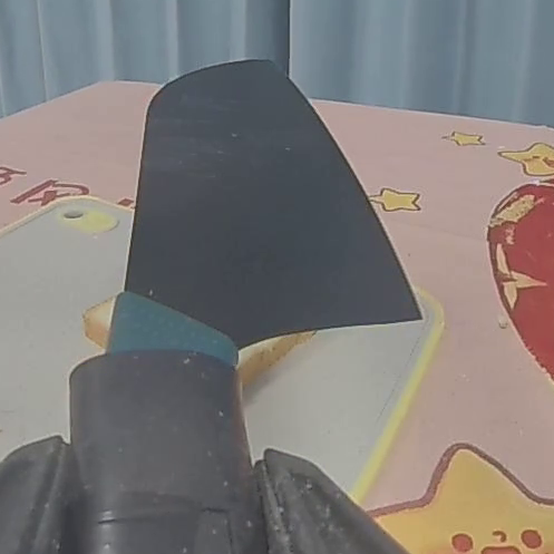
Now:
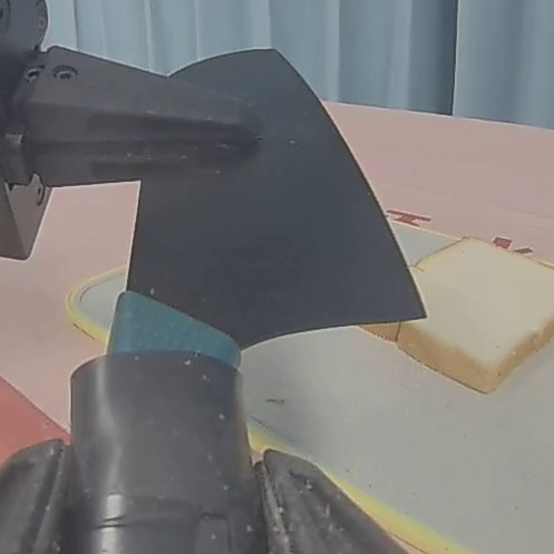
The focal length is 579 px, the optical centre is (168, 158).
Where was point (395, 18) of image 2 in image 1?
out of view
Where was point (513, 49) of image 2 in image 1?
[346, 22]
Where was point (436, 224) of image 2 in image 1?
hidden
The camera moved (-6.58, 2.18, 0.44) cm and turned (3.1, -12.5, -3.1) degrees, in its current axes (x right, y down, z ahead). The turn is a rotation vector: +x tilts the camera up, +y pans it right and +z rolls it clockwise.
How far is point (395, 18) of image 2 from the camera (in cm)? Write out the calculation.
Match in image 1: out of view, so can't triangulate
Estimated depth ≈ 109.3 cm
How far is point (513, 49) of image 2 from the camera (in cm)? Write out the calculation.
Match in image 1: (346, 22)
Lens distortion: too large to triangulate
Estimated depth ≈ 96.7 cm
